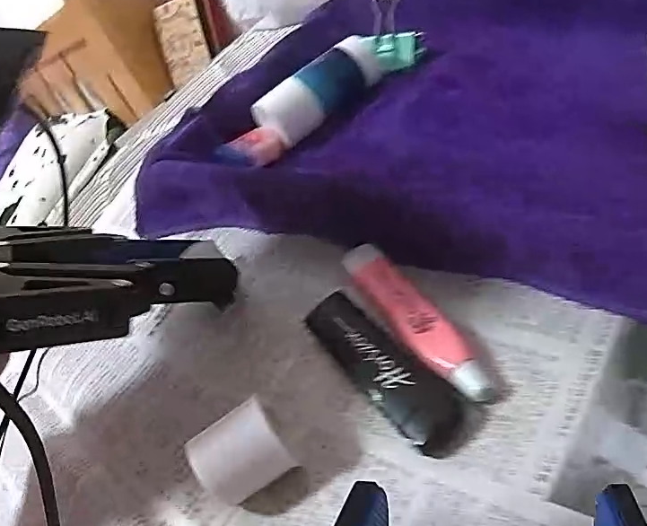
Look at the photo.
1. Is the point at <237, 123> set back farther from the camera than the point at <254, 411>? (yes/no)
Yes
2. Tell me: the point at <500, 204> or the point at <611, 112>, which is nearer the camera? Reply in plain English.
The point at <500, 204> is closest.
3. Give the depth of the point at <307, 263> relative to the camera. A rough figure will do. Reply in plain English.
It's roughly 10 in from the lens.
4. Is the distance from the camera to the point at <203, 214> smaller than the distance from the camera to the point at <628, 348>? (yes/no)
No
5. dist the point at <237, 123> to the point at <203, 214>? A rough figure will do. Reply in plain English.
Close to 3 in.
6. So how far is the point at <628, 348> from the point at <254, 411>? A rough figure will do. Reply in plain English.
That's roughly 5 in.
